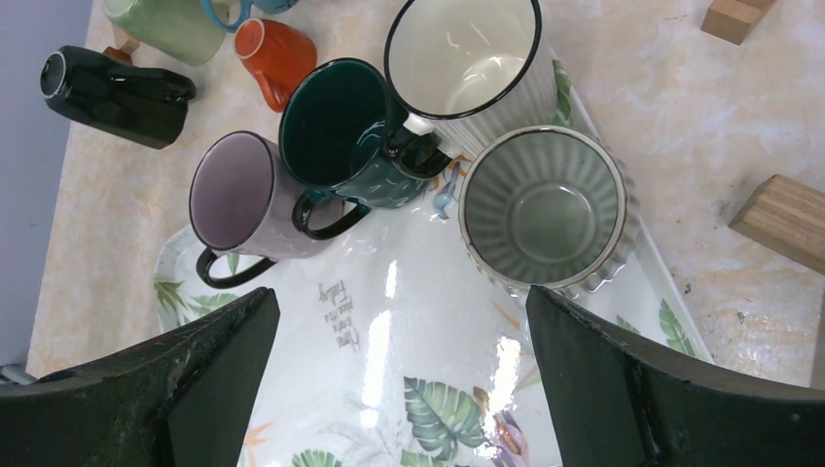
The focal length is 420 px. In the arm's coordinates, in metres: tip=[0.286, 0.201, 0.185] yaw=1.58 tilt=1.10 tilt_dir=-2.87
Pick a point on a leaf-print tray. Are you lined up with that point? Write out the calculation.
Leaf-print tray: at (399, 386)
Where the gripper would land, going straight down: (510, 302)
Error right in the image ≈ -0.089 m
Error up in the image ≈ -0.063 m
Image right, in the arm's axes = (cos(yaw), sin(yaw)) = (cos(1.58), sin(1.58)) = (-0.009, 1.000)
Image up, in the arm's axes = (-sin(yaw), cos(yaw)) = (-1.000, -0.009)
Move = error right · image right + error up · image up = -0.089 · (-0.009, 1.000) + (-0.063) · (-1.000, -0.009) = (0.064, -0.088) m
Target = tip + move = (0.286, 0.201) + (0.064, -0.088) = (0.350, 0.113) m
Length of the move = √(0.064² + (-0.088)²) = 0.109 m
Lined up (within 0.02 m)? 0.109 ≥ 0.02, so no
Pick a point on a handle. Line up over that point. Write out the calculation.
Handle: at (207, 258)
Where the gripper would land, going straight down: (510, 302)
Error right in the image ≈ -0.210 m
Error up in the image ≈ 0.032 m
Image right, in the arm's axes = (cos(yaw), sin(yaw)) = (cos(1.58), sin(1.58)) = (-0.009, 1.000)
Image up, in the arm's axes = (-sin(yaw), cos(yaw)) = (-1.000, -0.009)
Move = error right · image right + error up · image up = -0.210 · (-0.009, 1.000) + 0.032 · (-1.000, -0.009) = (-0.030, -0.210) m
Target = tip + move = (0.286, 0.201) + (-0.030, -0.210) = (0.256, -0.009) m
Length of the move = √((-0.030)² + (-0.210)²) = 0.212 m
Lined up before the move (within 0.02 m)? 0.212 ≥ 0.02, so no
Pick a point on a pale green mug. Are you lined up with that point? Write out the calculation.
Pale green mug: at (167, 23)
Where the gripper would land, going straight down: (510, 302)
Error right in the image ≈ -0.319 m
Error up in the image ≈ 0.277 m
Image right, in the arm's axes = (cos(yaw), sin(yaw)) = (cos(1.58), sin(1.58)) = (-0.009, 1.000)
Image up, in the arm's axes = (-sin(yaw), cos(yaw)) = (-1.000, -0.009)
Move = error right · image right + error up · image up = -0.319 · (-0.009, 1.000) + 0.277 · (-1.000, -0.009) = (-0.274, -0.321) m
Target = tip + move = (0.286, 0.201) + (-0.274, -0.321) = (0.012, -0.120) m
Length of the move = √((-0.274)² + (-0.321)²) = 0.422 m
Lined up (within 0.02 m)? 0.422 ≥ 0.02, so no
